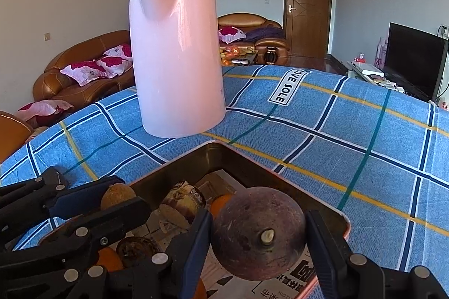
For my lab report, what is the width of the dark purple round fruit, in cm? 4.6 cm.
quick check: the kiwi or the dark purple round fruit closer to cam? The dark purple round fruit.
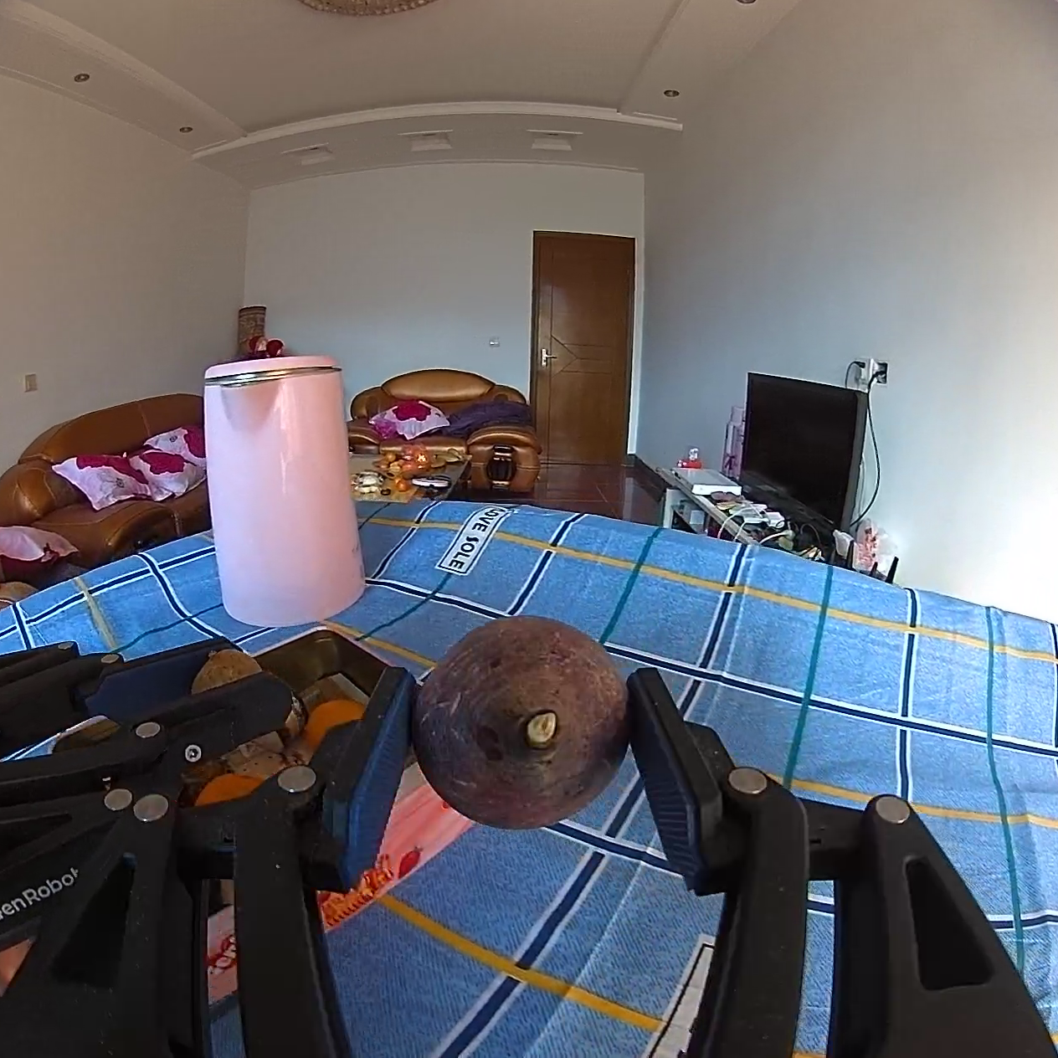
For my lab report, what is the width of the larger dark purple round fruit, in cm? 4.6 cm.
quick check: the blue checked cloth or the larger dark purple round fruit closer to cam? The larger dark purple round fruit.
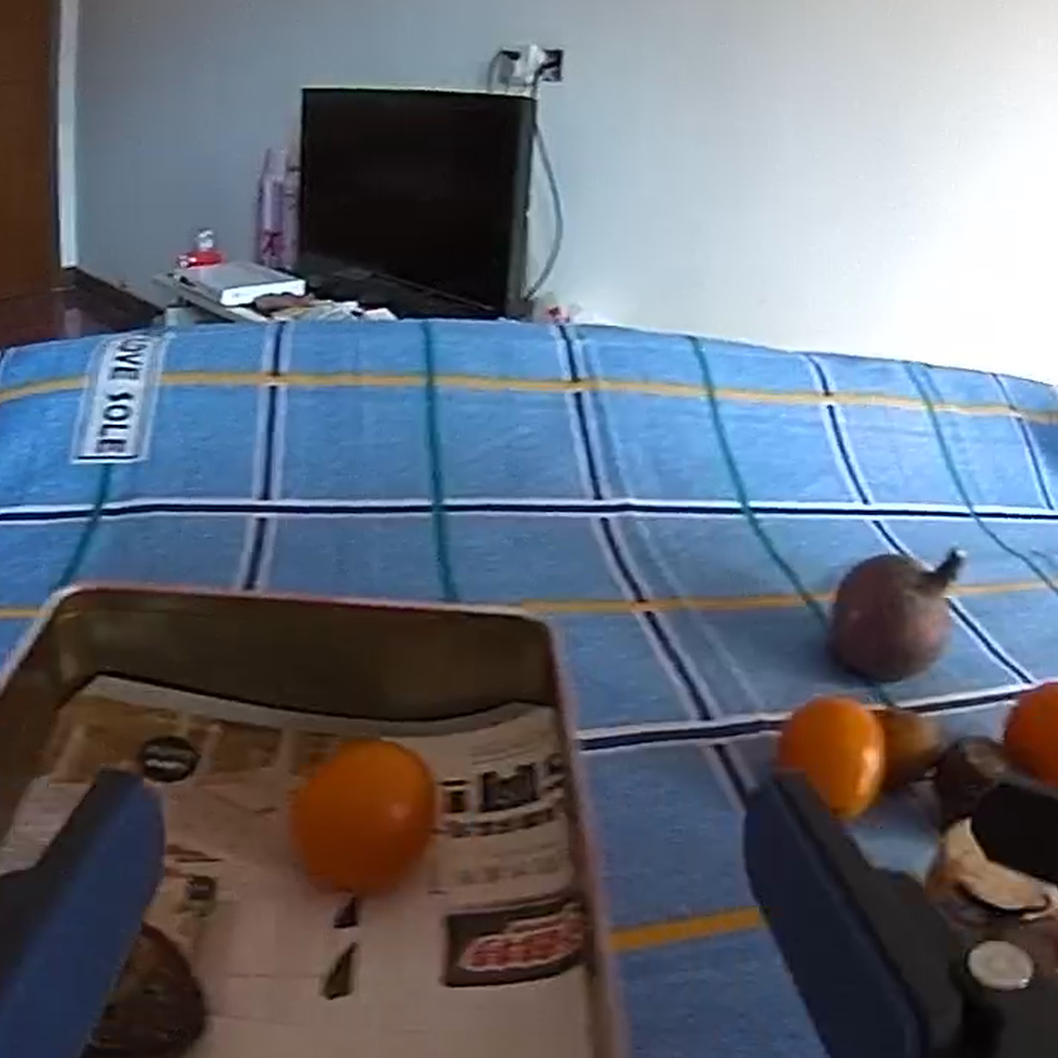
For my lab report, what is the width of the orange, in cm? 3.8 cm.
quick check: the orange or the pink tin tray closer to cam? The pink tin tray.
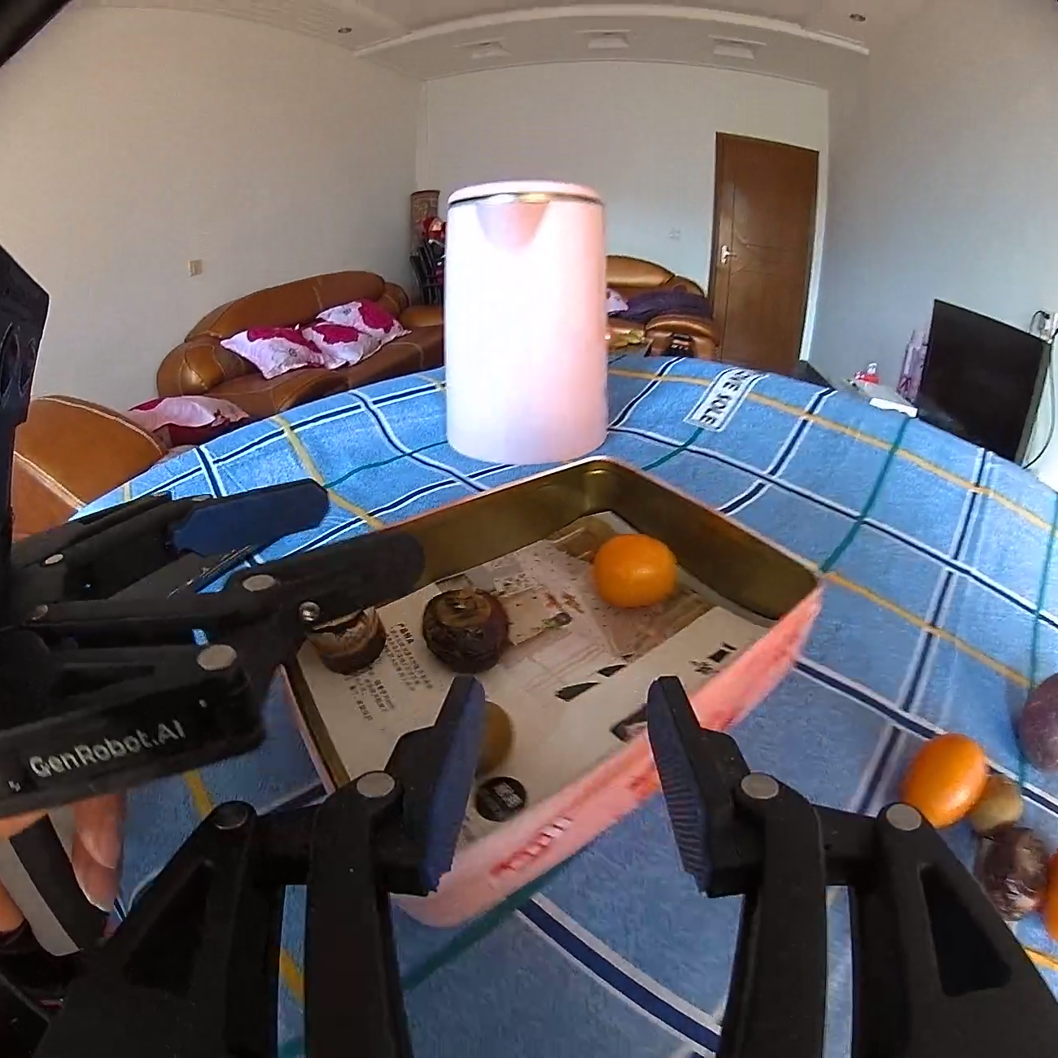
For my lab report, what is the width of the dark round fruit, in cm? 3.7 cm.
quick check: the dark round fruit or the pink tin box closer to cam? The pink tin box.
